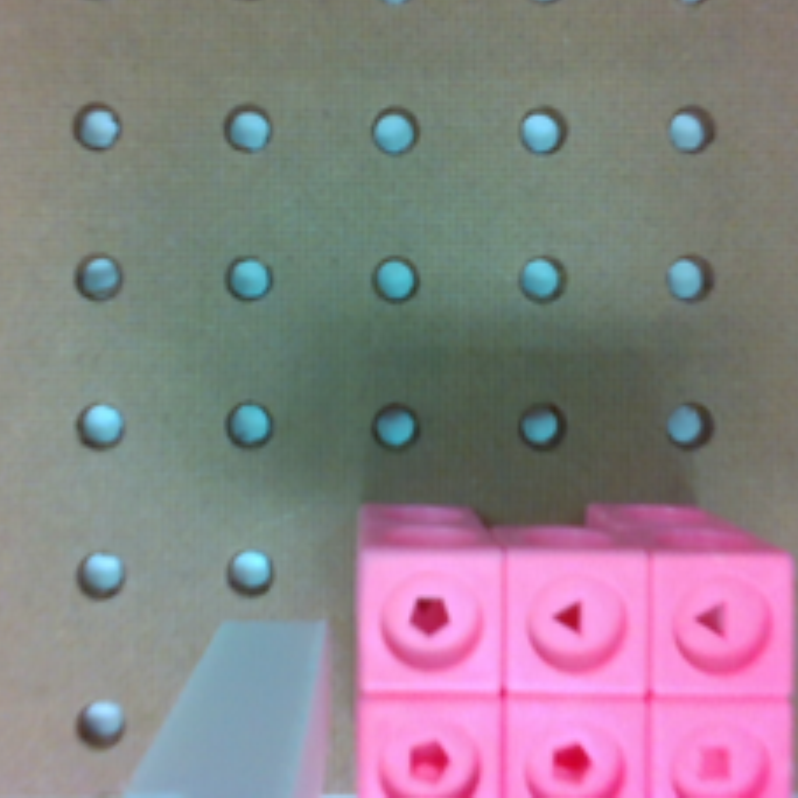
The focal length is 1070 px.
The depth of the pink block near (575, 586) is 142 millimeters.
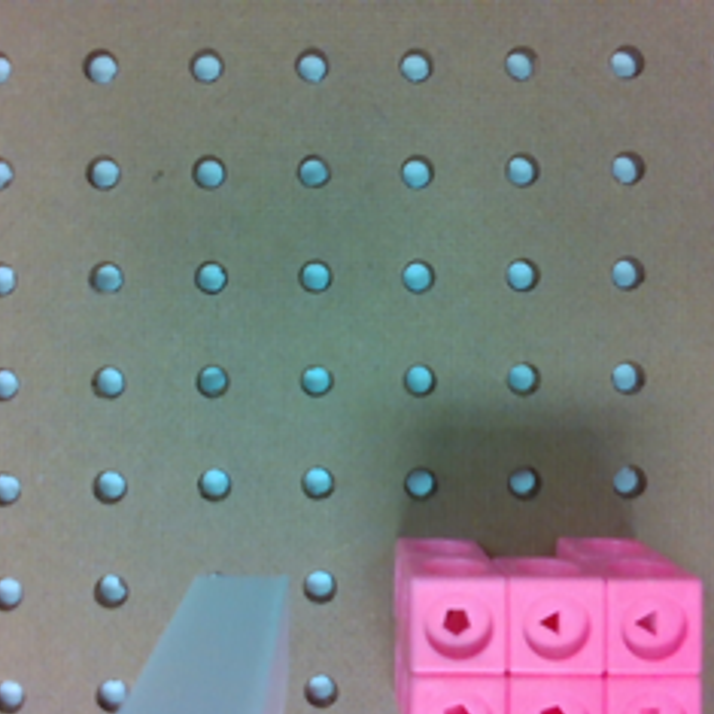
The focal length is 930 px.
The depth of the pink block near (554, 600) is 183 millimeters.
